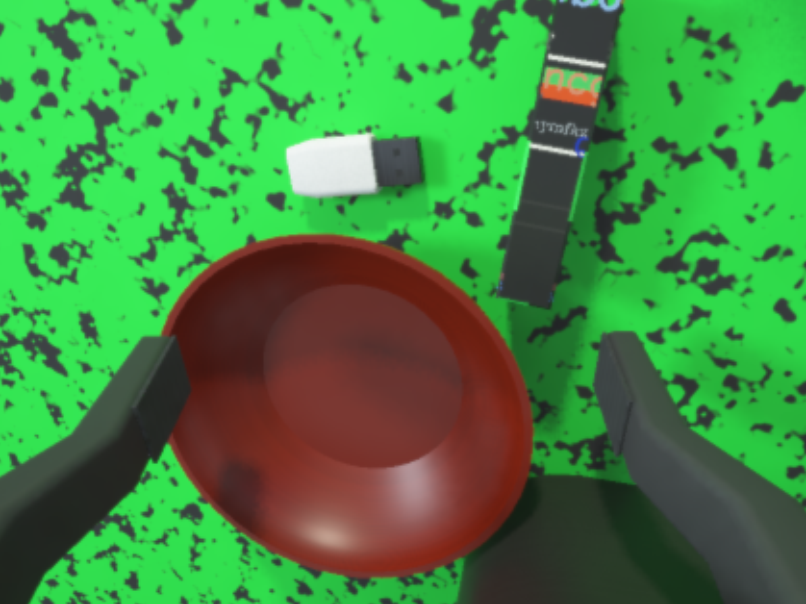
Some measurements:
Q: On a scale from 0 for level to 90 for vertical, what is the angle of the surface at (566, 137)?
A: roughly 0°
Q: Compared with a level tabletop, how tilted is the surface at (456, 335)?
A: roughly 38°
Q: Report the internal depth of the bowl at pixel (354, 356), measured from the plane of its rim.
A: roughly 22 mm
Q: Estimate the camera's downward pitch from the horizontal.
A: roughly 63°
